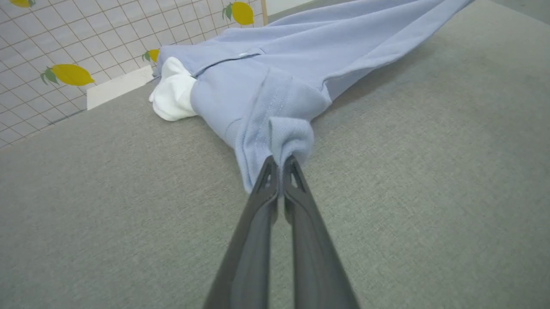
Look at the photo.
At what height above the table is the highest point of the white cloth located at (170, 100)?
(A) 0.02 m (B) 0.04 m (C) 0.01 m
A
